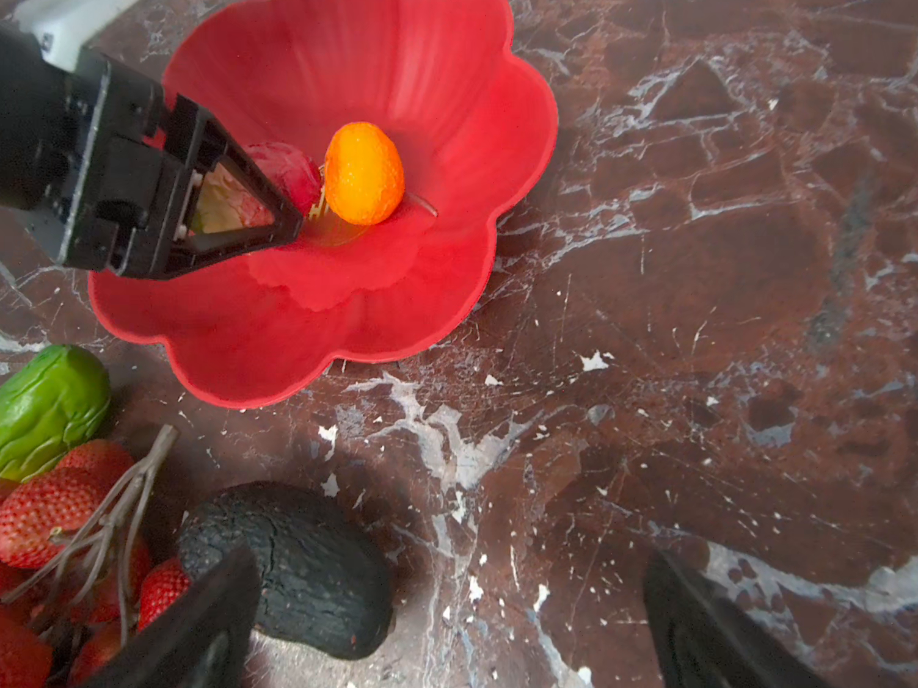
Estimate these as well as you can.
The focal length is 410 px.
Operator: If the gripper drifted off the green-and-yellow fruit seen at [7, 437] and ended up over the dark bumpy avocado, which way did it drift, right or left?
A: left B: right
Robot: B
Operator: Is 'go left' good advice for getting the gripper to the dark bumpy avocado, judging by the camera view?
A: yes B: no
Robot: A
